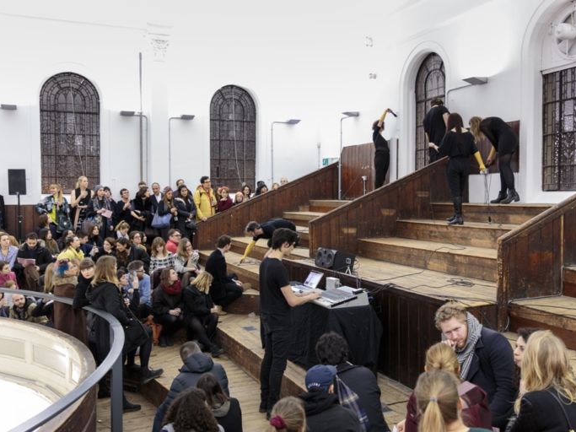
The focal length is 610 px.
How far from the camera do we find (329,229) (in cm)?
833

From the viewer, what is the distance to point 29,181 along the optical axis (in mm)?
13765

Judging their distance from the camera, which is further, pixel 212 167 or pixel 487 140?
pixel 212 167

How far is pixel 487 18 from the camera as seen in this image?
983 centimetres

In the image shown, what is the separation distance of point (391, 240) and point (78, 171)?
29.0 ft

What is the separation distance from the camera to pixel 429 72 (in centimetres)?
1153

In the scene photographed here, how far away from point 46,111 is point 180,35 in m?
3.61

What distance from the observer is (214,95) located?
50.8 feet

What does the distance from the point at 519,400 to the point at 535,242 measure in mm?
2945

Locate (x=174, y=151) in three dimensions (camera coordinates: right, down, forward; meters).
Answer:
(-2.79, -1.58, 14.96)

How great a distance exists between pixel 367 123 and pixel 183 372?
9.37 metres

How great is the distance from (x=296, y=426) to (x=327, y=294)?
3.01 metres

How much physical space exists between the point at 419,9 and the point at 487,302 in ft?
25.3

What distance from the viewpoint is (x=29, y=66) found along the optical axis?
538 inches

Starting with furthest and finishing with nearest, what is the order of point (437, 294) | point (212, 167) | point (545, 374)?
point (212, 167) → point (437, 294) → point (545, 374)

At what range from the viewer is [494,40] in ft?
31.8

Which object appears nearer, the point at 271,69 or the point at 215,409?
the point at 215,409

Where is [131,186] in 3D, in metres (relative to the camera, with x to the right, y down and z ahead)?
(-3.79, -0.70, 14.76)

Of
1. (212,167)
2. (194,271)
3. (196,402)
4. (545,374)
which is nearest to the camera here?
(545,374)

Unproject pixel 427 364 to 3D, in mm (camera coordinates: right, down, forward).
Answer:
(782, 831, 3415)

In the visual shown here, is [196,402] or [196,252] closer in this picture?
[196,402]

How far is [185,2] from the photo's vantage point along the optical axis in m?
14.7

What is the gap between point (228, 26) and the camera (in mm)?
15237
